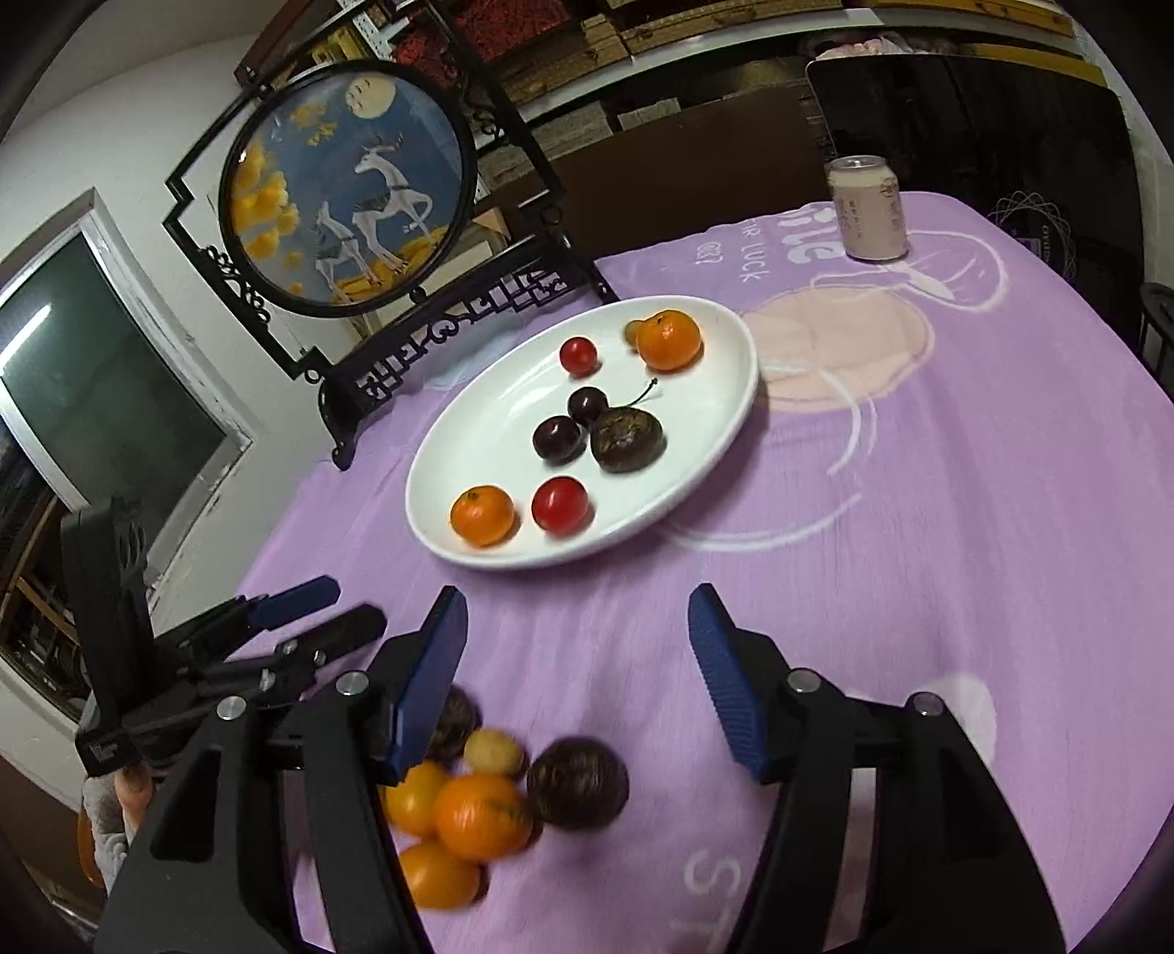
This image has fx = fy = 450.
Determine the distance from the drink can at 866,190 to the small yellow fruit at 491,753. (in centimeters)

around 45.3 centimeters

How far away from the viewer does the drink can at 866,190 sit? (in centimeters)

around 25.7 centimeters

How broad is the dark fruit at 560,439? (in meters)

around 0.031 meters

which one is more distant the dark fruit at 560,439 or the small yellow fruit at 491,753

the dark fruit

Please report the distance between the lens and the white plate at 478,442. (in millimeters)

around 362 millimeters

